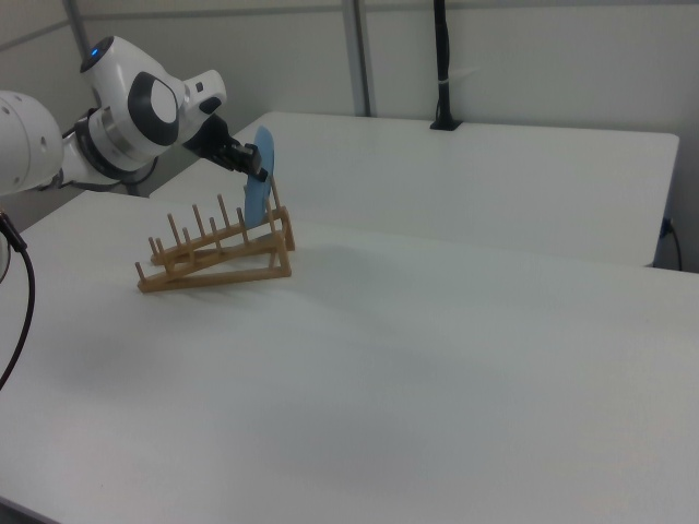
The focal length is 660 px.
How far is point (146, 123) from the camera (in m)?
0.901
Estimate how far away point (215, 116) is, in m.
1.076
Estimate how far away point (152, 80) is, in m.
0.932
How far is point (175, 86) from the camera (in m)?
1.002
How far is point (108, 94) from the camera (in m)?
0.911
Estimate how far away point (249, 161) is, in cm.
110.5
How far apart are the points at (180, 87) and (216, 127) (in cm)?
8.7
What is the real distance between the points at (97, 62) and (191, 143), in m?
0.193
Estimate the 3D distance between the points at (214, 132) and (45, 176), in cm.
36.3
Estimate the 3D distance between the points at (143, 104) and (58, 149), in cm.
19.1
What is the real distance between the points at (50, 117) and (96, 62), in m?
0.217
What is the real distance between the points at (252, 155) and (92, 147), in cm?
26.8
